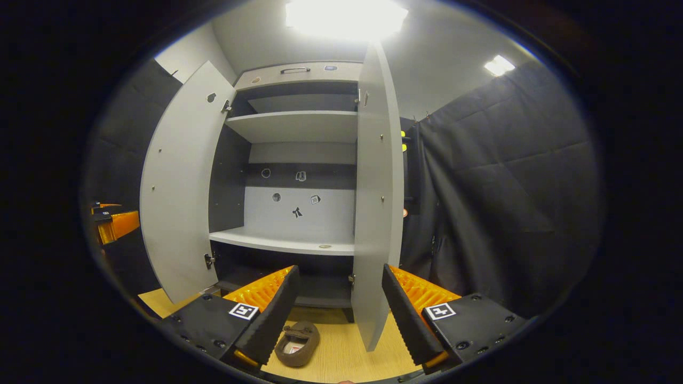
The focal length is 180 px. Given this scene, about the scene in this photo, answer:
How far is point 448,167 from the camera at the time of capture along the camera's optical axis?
3.111 feet

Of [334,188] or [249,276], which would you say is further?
[334,188]

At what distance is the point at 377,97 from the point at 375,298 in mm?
352

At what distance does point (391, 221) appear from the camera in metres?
0.174

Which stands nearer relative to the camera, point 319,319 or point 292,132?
point 319,319

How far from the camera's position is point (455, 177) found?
0.883 metres

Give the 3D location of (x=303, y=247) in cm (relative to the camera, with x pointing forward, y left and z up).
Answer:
(45.6, 11.1, -16.4)

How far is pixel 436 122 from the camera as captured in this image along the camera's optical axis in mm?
1025

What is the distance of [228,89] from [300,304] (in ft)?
2.911

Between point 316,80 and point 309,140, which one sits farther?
point 309,140

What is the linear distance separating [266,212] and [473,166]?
110.6 cm

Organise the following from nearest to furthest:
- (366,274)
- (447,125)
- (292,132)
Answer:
(366,274)
(292,132)
(447,125)

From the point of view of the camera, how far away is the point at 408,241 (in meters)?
1.033

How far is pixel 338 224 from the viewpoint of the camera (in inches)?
28.85

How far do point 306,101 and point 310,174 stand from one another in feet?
1.229

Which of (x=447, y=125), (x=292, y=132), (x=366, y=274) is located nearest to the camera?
(x=366, y=274)

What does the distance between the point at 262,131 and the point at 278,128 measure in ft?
0.267

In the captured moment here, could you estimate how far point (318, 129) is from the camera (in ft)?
1.976

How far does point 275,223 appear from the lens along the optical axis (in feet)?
2.344

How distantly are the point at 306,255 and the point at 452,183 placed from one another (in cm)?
95.9

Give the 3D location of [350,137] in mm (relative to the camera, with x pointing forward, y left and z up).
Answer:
(676, -34, 278)

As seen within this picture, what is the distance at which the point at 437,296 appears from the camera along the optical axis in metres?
0.080

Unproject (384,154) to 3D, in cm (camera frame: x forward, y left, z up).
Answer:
(20.7, -5.4, 5.9)
